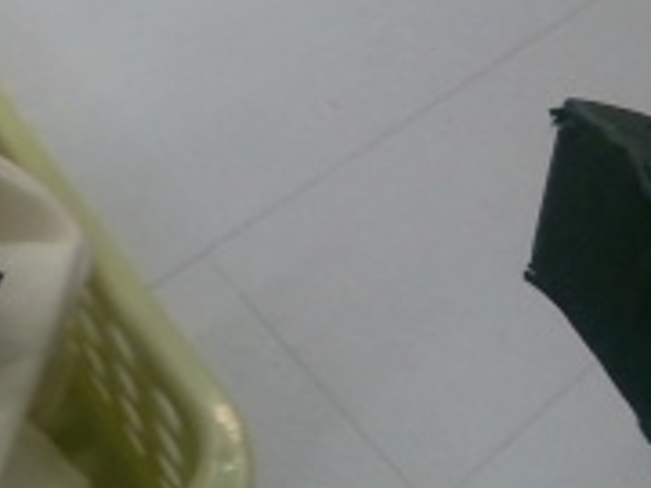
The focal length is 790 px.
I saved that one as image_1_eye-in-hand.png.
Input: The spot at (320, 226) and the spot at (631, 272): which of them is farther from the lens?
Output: The spot at (320, 226) is the farther one.
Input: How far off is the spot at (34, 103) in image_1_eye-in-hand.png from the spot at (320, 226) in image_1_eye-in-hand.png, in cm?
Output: The distance is about 10.5 centimetres.
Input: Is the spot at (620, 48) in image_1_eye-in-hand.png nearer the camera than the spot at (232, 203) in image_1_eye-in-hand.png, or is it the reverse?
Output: The spot at (232, 203) in image_1_eye-in-hand.png.
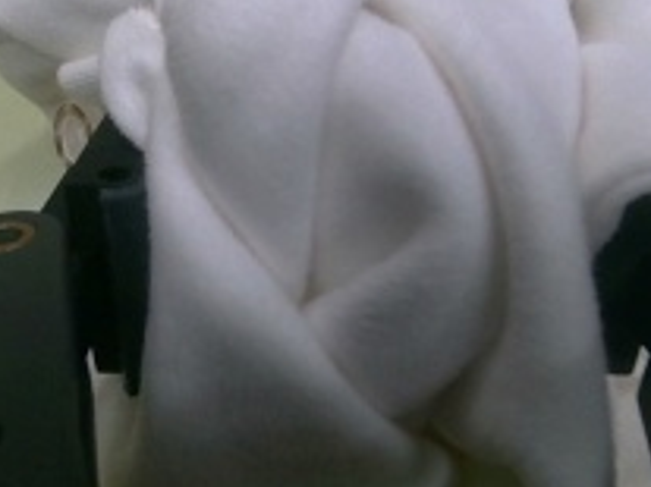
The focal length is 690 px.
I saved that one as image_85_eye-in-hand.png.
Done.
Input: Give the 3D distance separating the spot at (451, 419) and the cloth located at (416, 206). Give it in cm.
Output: About 2.6 centimetres.
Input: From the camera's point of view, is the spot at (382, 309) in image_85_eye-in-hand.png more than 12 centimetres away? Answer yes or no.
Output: No
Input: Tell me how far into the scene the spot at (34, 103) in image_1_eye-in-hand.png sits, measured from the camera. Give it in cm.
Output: Depth: 25.2 centimetres.
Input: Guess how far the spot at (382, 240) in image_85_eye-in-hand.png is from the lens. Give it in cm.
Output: About 7.7 centimetres from the camera.
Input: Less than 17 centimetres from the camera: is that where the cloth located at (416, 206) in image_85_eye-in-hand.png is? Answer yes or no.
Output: Yes
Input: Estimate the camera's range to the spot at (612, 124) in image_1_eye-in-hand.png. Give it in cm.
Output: Approximately 10.1 centimetres.
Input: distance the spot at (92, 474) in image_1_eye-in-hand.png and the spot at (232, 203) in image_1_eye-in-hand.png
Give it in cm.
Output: Roughly 9.0 centimetres in a straight line.
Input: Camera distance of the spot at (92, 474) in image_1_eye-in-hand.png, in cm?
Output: The camera is 18.6 centimetres from the spot at (92, 474) in image_1_eye-in-hand.png.
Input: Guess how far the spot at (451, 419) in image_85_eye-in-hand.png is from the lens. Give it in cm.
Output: Estimated at 8.2 centimetres.
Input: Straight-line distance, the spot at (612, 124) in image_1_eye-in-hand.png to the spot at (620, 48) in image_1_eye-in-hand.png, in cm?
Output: About 20.9 centimetres.
